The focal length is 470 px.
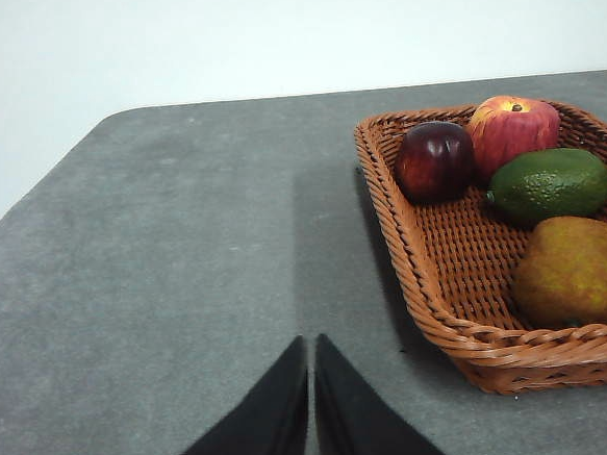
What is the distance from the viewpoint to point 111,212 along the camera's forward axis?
0.435 meters

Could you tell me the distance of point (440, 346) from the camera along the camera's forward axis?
0.203 metres

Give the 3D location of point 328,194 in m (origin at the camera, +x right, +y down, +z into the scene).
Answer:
(0.023, -0.031, 0.436)

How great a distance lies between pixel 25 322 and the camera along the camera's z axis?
317 mm

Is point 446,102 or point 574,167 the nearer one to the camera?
point 574,167

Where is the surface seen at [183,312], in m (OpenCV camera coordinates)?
(-0.079, 0.056, 0.313)

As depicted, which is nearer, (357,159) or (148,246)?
(148,246)

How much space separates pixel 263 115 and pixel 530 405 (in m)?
0.504

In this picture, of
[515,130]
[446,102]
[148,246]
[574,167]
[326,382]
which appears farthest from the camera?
[446,102]

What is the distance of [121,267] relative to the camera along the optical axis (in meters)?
0.362

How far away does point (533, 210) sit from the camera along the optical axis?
12.70 inches

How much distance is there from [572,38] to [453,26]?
0.579 ft

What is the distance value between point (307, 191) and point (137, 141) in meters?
0.270

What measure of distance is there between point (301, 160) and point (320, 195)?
0.272 feet

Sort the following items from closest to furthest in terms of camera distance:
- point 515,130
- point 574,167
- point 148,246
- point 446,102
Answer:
point 574,167 < point 515,130 < point 148,246 < point 446,102

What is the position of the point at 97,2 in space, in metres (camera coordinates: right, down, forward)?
(-0.268, -0.293, 0.629)

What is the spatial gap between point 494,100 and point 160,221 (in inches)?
11.72

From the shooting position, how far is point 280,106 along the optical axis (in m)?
0.669

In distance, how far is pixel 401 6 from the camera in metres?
0.643

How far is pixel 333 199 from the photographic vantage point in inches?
16.84

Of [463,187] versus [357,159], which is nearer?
[463,187]

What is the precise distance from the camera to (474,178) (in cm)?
39.4

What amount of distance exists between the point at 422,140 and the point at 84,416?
0.938ft
